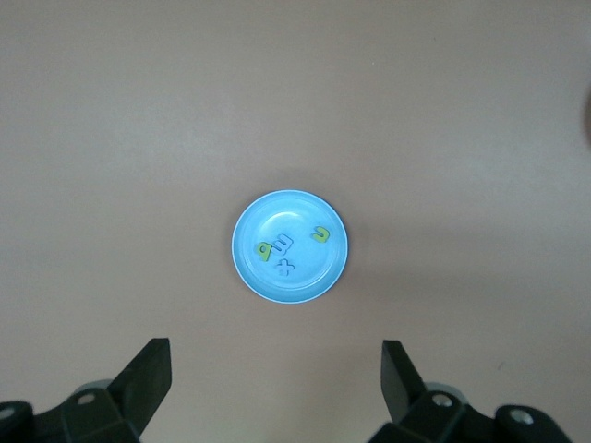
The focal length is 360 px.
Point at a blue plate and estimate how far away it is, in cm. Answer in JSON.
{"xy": [290, 246], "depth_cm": 63.8}
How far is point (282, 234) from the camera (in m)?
0.636
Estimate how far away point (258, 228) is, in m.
0.634
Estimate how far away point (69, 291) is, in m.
0.653
